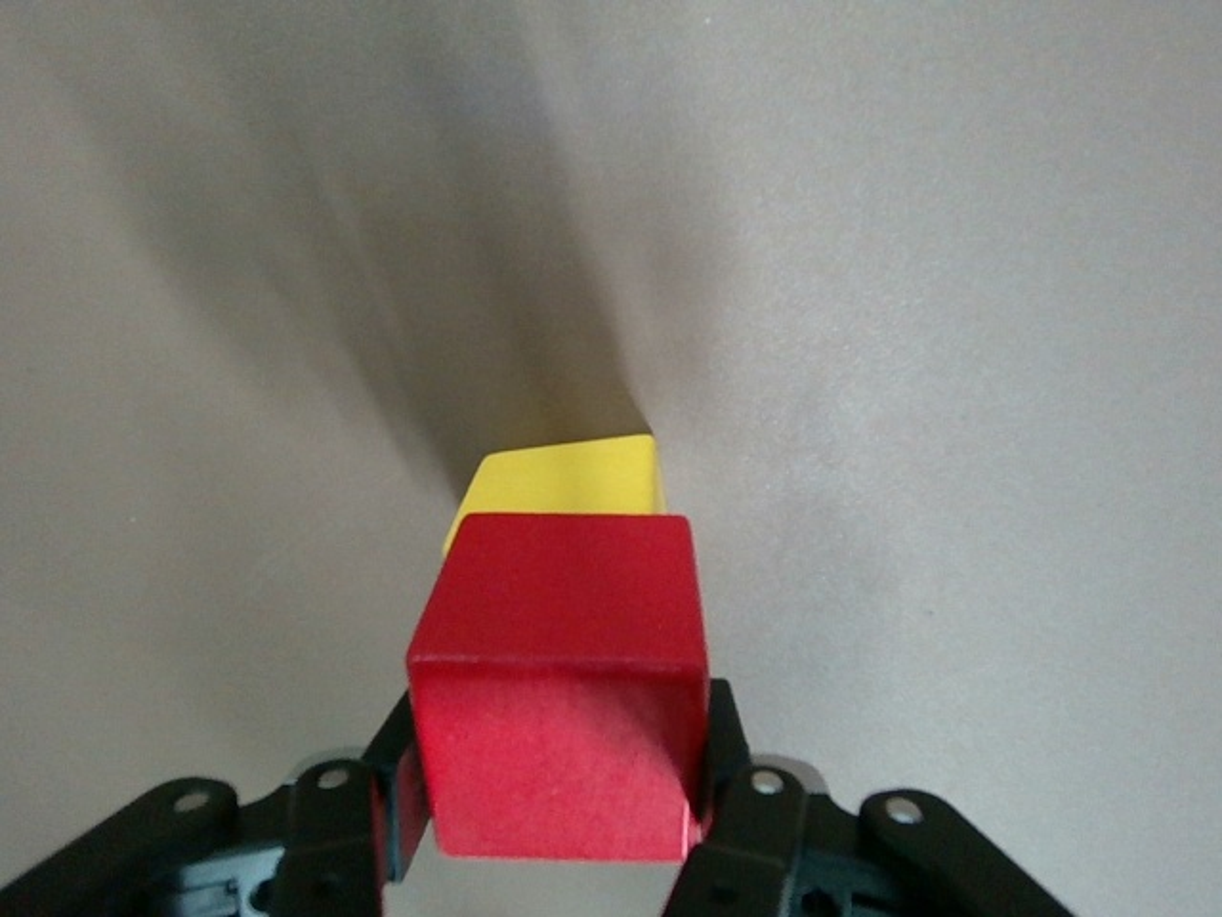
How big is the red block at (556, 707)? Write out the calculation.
Real span ~ 6.7 cm
Opposite edges: (554, 859), (560, 515)
Apparent span = sqrt((560 - 554)**2 + (859 - 515)**2) = 344 px
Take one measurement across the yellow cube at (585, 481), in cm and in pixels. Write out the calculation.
Real span ~ 5.2 cm
Opposite edges: (460, 504), (659, 468)
Apparent span = sqrt((659 - 460)**2 + (504 - 468)**2) = 202 px
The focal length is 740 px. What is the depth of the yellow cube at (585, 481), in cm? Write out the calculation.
Depth = focal length * real span / apparent span = 740 * 5.2 / 202 = 19.0 cm
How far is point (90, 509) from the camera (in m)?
0.235
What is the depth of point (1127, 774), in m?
0.259
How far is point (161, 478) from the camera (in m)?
0.228
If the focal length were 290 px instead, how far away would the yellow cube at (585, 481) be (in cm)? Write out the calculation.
Depth = focal length * real span / apparent span = 290 * 5.2 / 202 = 7.5 cm
